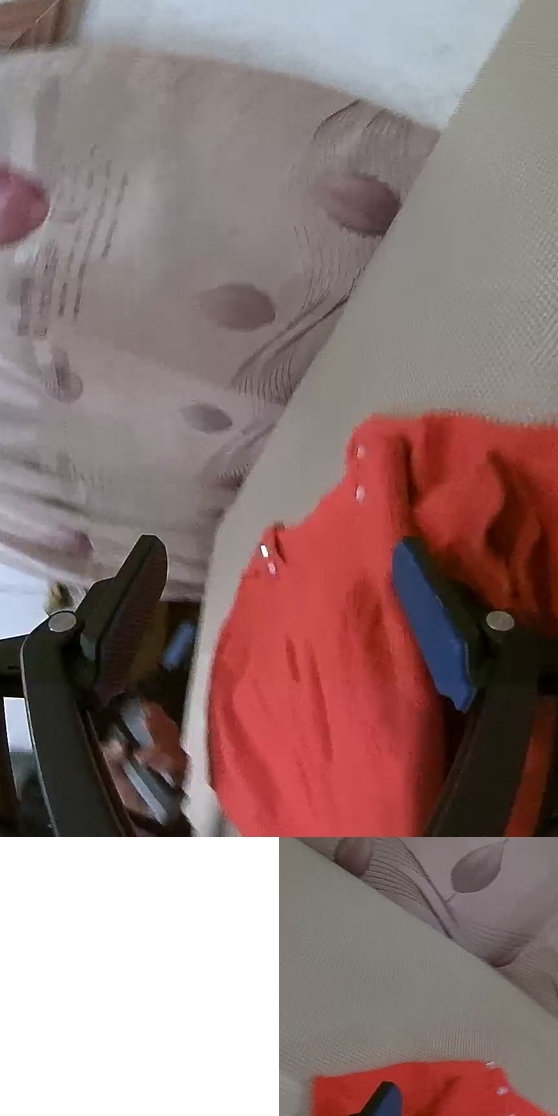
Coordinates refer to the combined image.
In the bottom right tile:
Prompt: distance from pixel (406, 1101) to pixel (357, 1000)?
a) 5.7 cm
b) 8.8 cm
Response: b

Prompt: distance from pixel (384, 887) to pixel (474, 1032)?
a) 21.8 cm
b) 34.2 cm
Response: a

Prompt: distance from pixel (445, 932) to pixel (412, 1021)?
a) 17.9 cm
b) 10.0 cm
Response: a

Prompt: Is the distance from the camera to pixel (376, 1030) smaller than the distance from the camera to pixel (474, 1032)?
a) No
b) Yes
Response: b

